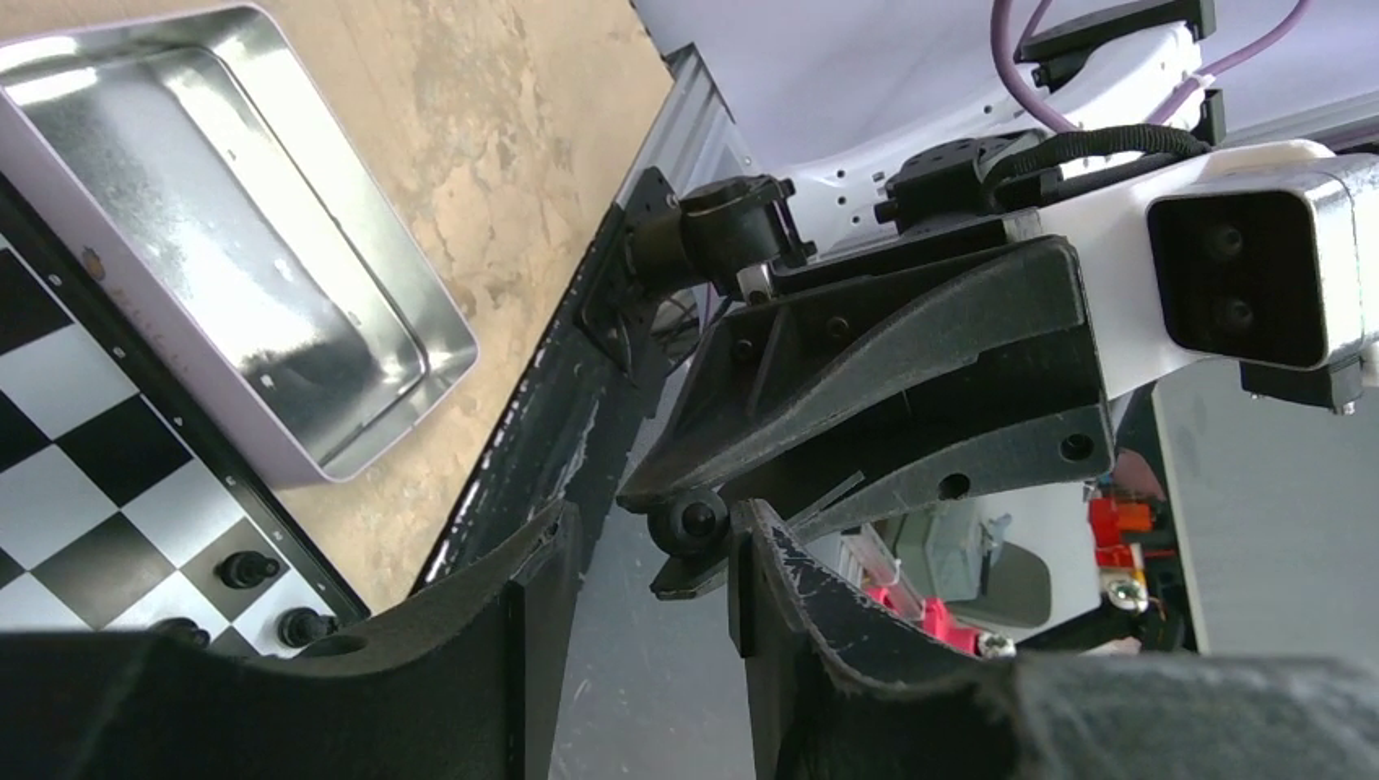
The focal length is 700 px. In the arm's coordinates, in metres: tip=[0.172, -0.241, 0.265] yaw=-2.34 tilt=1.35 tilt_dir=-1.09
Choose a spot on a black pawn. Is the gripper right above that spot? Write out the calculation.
Black pawn: at (246, 567)
Going straight down, the gripper lands at: (181, 575)
Error right in the image: about 0.021 m
Error up in the image: about 0.005 m
Image right, in the arm's axes = (cos(yaw), sin(yaw)) = (cos(-2.34), sin(-2.34)) = (-0.696, -0.718)
Image up, in the arm's axes = (-sin(yaw), cos(yaw)) = (0.718, -0.696)
Move = error right * image right + error up * image up = 0.021 * (-0.696, -0.718) + 0.005 * (0.718, -0.696) = (-0.011, -0.019) m
New position = tip + move = (0.172, -0.241) + (-0.011, -0.019) = (0.161, -0.260) m
Length of the move = sqrt((-0.011)^2 + (-0.019)^2) = 0.022 m
Lined up (within 0.02 m)? 0.022 >= 0.02, so no
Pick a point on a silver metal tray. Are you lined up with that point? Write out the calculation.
Silver metal tray: at (179, 114)
Going straight down, the gripper lands at: (181, 575)
Error right in the image: about -0.045 m
Error up in the image: about 0.199 m
Image right, in the arm's axes = (cos(yaw), sin(yaw)) = (cos(-2.34), sin(-2.34)) = (-0.696, -0.718)
Image up, in the arm's axes = (-sin(yaw), cos(yaw)) = (0.718, -0.696)
Move = error right * image right + error up * image up = -0.045 * (-0.696, -0.718) + 0.199 * (0.718, -0.696) = (0.174, -0.106) m
New position = tip + move = (0.172, -0.241) + (0.174, -0.106) = (0.346, -0.347) m
Length of the move = sqrt(0.174^2 + (-0.106)^2) = 0.204 m
Lined up (within 0.02 m)? 0.204 >= 0.02, so no
